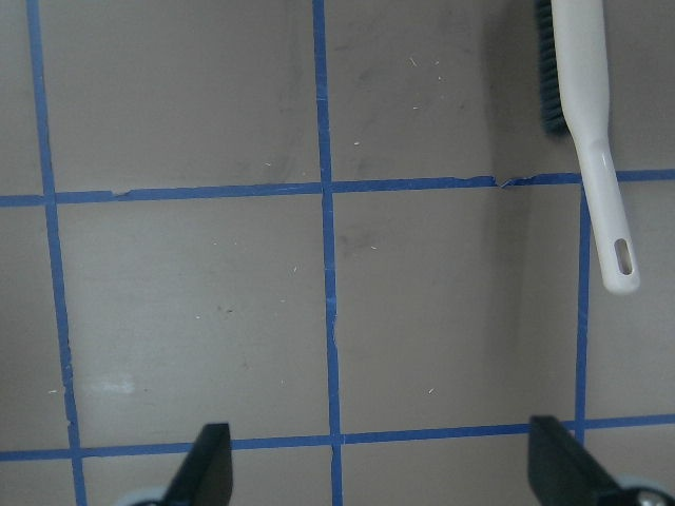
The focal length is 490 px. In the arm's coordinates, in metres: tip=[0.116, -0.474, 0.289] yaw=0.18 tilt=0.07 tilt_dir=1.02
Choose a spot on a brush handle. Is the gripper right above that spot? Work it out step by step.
Brush handle: pixel (577, 18)
Going straight down, the gripper lands at: (340, 301)
Gap right in the picture ≈ 0.186 m
Gap up in the picture ≈ 0.225 m
Picture right, in the arm's axes = (cos(yaw), sin(yaw)) = (cos(0.18), sin(0.18)) = (0.984, 0.179)
Picture up, in the arm's axes = (-sin(yaw), cos(yaw)) = (-0.179, 0.984)
Move = gap right × picture right + gap up × picture up = 0.186 × (0.984, 0.179) + 0.225 × (-0.179, 0.984) = (0.143, 0.255) m
Goal = tip + move = (0.116, -0.474) + (0.143, 0.255) = (0.259, -0.219) m
Length of the move = √(0.143² + 0.255²) = 0.292 m
Lined up (within 0.02 m)? 0.292 ≥ 0.02, so no
